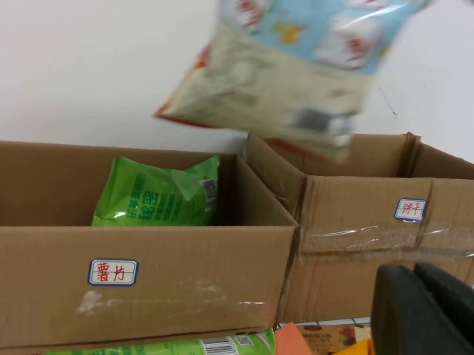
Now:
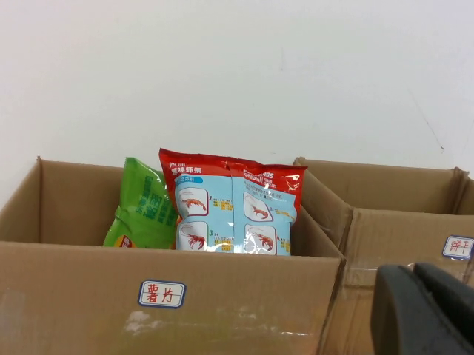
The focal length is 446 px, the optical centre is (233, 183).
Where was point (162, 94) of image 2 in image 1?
[107, 65]
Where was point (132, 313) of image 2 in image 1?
[85, 294]
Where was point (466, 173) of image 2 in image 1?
[418, 137]
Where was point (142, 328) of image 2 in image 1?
[96, 307]
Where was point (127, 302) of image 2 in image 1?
[76, 283]
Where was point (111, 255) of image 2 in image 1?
[55, 235]
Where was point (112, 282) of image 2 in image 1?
[59, 263]
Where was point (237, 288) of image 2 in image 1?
[191, 262]
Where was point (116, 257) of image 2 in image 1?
[61, 237]
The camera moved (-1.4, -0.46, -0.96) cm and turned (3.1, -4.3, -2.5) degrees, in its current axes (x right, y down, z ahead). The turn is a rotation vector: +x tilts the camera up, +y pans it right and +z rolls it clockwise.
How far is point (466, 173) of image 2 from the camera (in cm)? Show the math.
In image 1: (418, 137)
Lens distortion: small
With the camera's turn undone = (418, 137) rotated by (-3.1, 4.3, 2.5) degrees = (459, 169)
Disparity in x = 459 - 466 = -7 px, too small to triangulate
Estimated depth: about 66.5 cm
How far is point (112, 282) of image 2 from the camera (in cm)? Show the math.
In image 1: (59, 263)
Lens distortion: small
With the camera's turn undone = (59, 263) rotated by (-3.1, 4.3, 2.5) degrees = (91, 279)
Disparity in x = 91 - 112 = -21 px
Pixels from centre = 91 - 233 = -142 px
Depth = (focal length * move right - pixels from centre * move ahead) / disparity = (446 * (-1.4) - (-142) * (-0.96)) / (-21) = (-624.4 - 136.32) / (-21) = -760.72 / (-21) = 36.2 cm
